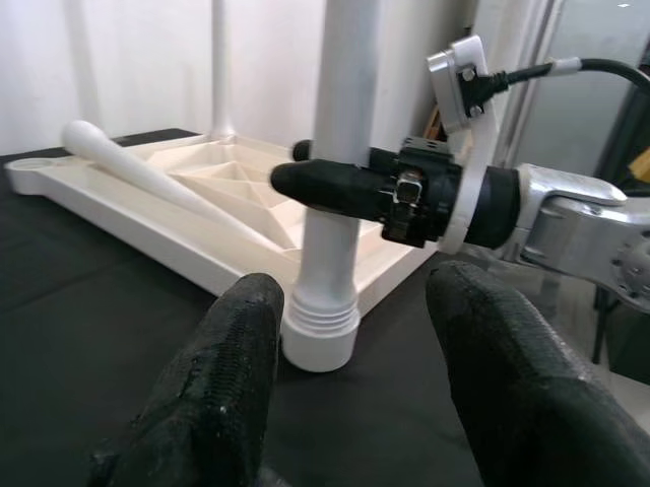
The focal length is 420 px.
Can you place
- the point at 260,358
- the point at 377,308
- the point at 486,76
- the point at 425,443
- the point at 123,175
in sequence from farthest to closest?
the point at 123,175 → the point at 377,308 → the point at 425,443 → the point at 486,76 → the point at 260,358

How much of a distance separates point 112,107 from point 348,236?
2.406ft

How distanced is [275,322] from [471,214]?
7.11 inches

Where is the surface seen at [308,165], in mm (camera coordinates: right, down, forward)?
(-11, -45, 250)

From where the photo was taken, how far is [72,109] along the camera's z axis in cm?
75.3

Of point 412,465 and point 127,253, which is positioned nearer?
point 412,465

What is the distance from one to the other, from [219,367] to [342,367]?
27.7 centimetres

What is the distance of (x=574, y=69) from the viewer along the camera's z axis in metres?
0.21

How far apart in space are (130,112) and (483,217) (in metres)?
0.81

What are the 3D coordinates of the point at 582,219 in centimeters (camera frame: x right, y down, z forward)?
(14.3, -1.2, 23.2)

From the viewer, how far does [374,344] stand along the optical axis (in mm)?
355

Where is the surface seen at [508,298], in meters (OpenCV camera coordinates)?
(0.032, 0.010, 0.074)

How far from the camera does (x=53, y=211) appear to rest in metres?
0.52

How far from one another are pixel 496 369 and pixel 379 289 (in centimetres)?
33.6

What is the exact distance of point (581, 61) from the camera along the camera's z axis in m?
0.21

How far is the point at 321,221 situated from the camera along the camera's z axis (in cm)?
26.9

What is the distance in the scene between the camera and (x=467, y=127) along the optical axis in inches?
9.09

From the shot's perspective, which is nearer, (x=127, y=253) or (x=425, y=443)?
(x=425, y=443)

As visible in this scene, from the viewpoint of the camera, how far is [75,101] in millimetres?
753

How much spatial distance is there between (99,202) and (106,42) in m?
0.46

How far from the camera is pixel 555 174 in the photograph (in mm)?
253

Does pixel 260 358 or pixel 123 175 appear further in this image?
pixel 123 175

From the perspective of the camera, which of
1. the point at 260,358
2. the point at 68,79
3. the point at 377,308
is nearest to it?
the point at 260,358
